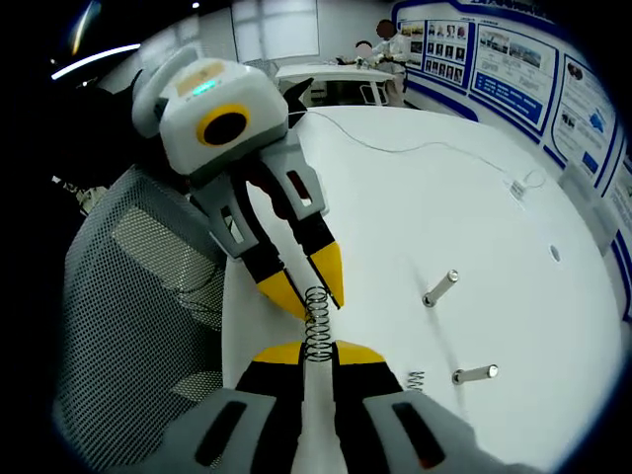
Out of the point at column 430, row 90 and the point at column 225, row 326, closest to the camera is the point at column 225, row 326.
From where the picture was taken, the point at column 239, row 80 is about 0.065 m away.
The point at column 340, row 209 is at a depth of 0.287 m.
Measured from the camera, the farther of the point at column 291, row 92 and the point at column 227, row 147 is the point at column 291, row 92.
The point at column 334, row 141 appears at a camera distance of 0.422 m.
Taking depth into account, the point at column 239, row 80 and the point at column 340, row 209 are 0.232 m apart.
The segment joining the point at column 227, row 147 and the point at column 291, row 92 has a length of 0.424 m.
